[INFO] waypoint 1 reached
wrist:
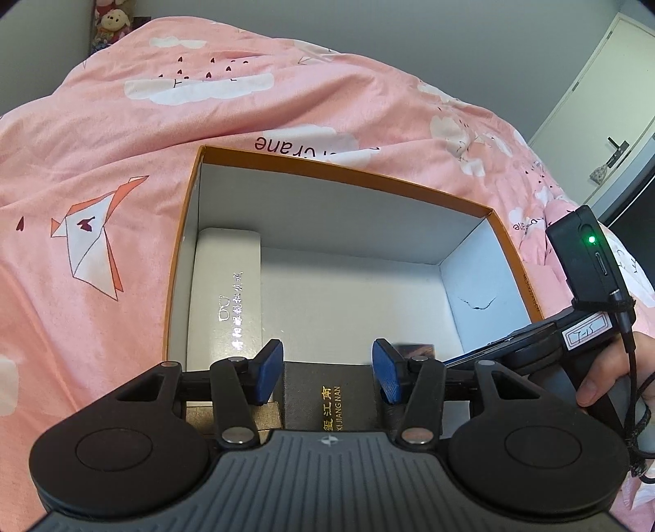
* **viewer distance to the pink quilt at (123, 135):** 25 cm
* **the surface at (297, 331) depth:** 27 cm
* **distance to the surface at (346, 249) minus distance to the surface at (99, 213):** 10 cm
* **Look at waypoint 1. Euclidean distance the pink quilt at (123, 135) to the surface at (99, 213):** 10 cm
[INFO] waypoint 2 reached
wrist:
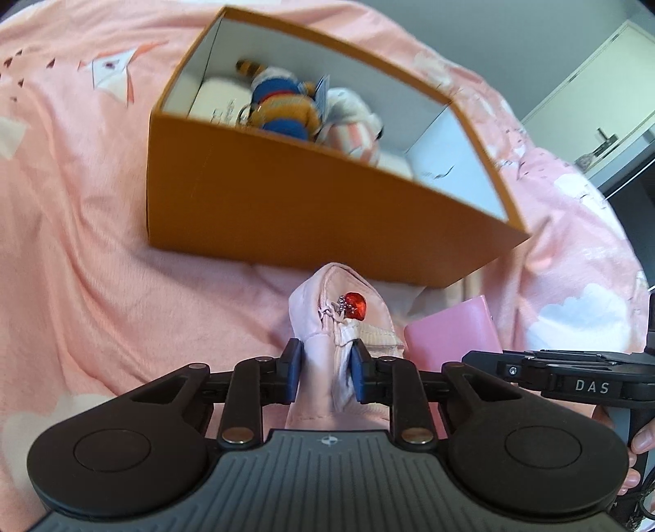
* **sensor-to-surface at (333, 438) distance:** 6 cm
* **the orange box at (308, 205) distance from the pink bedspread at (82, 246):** 15 cm
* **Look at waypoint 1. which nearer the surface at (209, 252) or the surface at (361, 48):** The surface at (209, 252)
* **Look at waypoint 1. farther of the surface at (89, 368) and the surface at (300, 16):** The surface at (300, 16)
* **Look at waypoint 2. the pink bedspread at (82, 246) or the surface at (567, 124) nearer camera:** The pink bedspread at (82, 246)
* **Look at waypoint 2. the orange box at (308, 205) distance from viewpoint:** 17 cm
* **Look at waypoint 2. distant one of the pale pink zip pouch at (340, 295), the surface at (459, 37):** The surface at (459, 37)
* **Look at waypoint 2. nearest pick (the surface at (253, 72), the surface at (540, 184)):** The surface at (253, 72)
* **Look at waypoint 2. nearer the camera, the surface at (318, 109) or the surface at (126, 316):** The surface at (126, 316)
